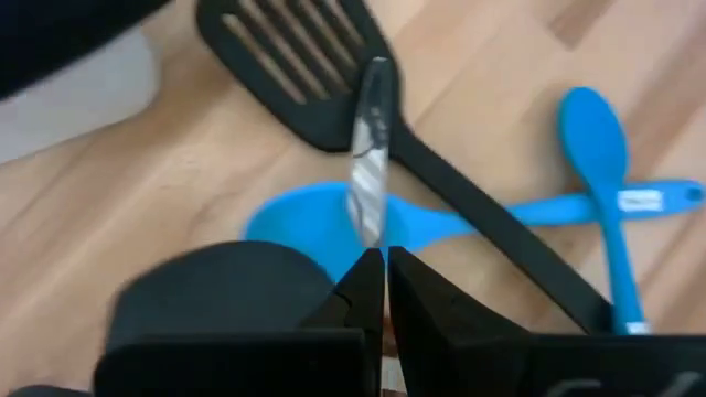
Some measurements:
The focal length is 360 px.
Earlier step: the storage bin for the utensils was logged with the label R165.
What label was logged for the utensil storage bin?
The utensil storage bin was logged with the label R165.

Out of pixel x=247, y=324 and the black slotted turner at x=298, y=66, which one is the farther away?
The black slotted turner at x=298, y=66

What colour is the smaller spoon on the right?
The smaller spoon on the right is blue.

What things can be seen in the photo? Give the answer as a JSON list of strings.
["slotted turner", "large spoon", "small spoon", "shiny narrow metallic-looking object", "rounded dark object", "pale object with a rounded corner", "gripper", "wooden surface"]

Is pixel x=146, y=289 further away from the camera than the blue spoon at x=331, y=221? True or false?
False

Pixel x=107, y=191: more than 9 centimetres from the lens or not? True or false?
True

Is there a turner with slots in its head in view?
Yes, there is a turner with a slotted head in view.

